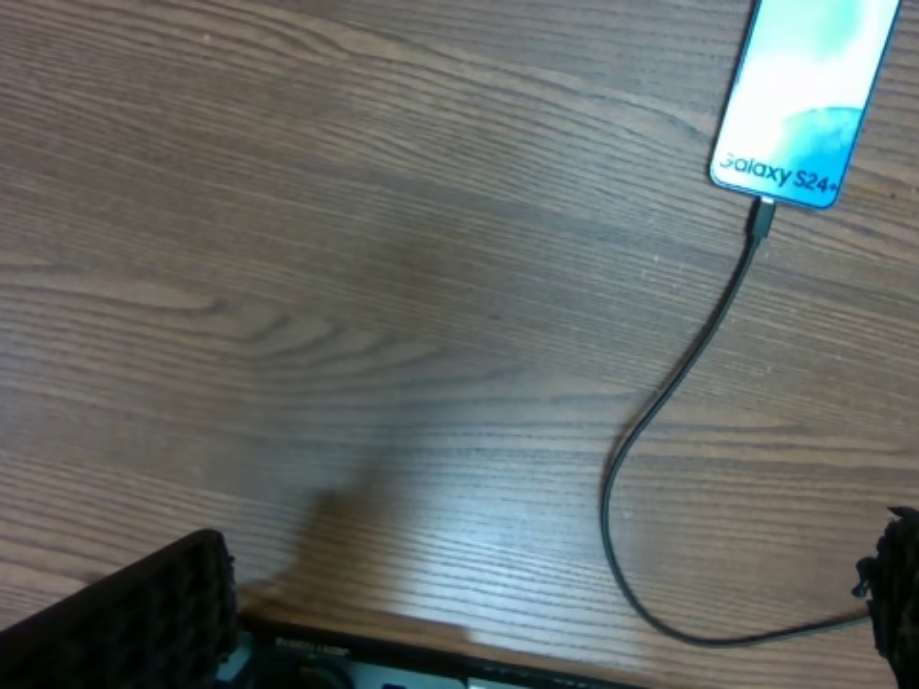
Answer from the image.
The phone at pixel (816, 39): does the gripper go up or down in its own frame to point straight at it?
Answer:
Move the gripper up.
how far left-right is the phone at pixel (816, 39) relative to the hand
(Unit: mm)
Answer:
About 150 millimeters right.
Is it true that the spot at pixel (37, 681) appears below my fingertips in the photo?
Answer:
Yes.
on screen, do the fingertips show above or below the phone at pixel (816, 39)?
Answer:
In the picture, the fingertips are below the phone at pixel (816, 39).
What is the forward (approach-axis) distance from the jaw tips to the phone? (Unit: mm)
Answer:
300 millimeters forward.
